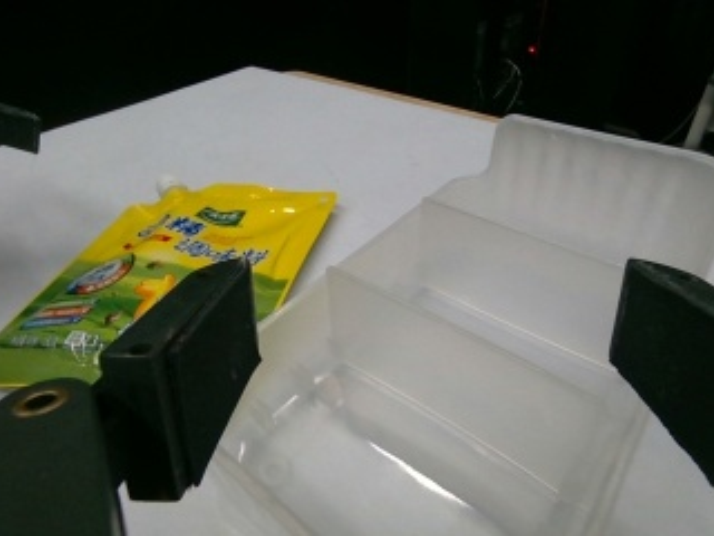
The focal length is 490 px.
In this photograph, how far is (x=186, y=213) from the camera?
348 millimetres

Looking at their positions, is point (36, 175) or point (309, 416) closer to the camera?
point (309, 416)

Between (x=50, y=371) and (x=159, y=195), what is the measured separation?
0.614ft

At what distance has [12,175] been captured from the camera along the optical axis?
465mm

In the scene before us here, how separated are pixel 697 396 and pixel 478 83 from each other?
171.9 cm

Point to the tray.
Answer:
(500, 336)

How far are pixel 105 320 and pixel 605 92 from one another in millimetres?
1663

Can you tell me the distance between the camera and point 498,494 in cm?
19.1

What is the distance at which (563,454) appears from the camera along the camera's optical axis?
17.2 centimetres

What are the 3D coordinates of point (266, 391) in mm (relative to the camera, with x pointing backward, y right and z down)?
(-218, -40, 55)

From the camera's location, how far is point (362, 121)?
1.662 feet

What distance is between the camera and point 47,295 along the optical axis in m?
0.293

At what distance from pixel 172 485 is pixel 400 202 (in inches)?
12.67

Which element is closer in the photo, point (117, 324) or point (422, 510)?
point (422, 510)

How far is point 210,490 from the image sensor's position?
0.207m

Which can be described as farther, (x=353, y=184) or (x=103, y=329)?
(x=353, y=184)

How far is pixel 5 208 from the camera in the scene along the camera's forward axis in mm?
415

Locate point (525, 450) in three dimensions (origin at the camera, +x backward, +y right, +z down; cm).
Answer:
(-18.9, 6.8, 7.3)
